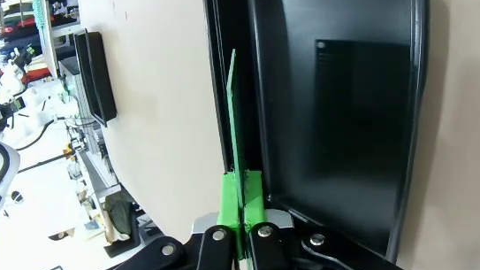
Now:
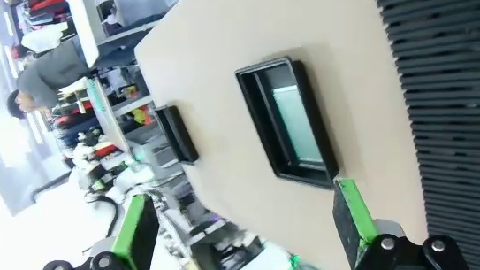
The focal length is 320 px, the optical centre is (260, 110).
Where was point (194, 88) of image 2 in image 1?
[124, 7]
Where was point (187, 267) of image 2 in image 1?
[97, 220]
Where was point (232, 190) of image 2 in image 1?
[150, 178]
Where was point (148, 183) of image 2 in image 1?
[71, 119]
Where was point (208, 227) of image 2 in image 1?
hidden
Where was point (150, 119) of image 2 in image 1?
hidden
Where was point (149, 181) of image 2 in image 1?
[73, 118]
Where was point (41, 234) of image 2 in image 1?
out of view
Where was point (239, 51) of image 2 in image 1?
out of view
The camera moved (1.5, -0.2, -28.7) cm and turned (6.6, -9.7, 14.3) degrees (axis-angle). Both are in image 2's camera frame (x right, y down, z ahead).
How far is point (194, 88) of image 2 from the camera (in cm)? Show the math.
Same point in image 1: (124, 7)
Lens distortion: too large to triangulate
Depth by eye ≈ 71.4 cm
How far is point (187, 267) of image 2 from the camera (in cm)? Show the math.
Same point in image 1: (97, 220)
Lens distortion: too large to triangulate
Depth by eye ≈ 251.5 cm
